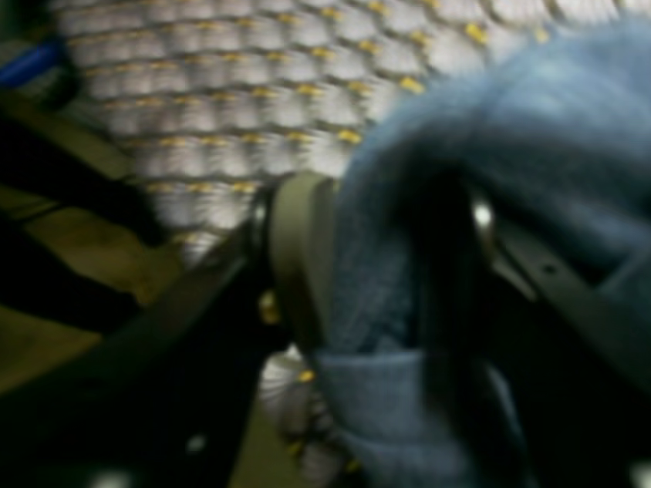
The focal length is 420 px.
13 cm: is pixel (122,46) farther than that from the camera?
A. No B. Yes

B

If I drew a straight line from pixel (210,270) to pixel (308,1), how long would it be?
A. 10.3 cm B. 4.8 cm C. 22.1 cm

C

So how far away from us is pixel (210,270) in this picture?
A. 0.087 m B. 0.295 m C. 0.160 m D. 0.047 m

A

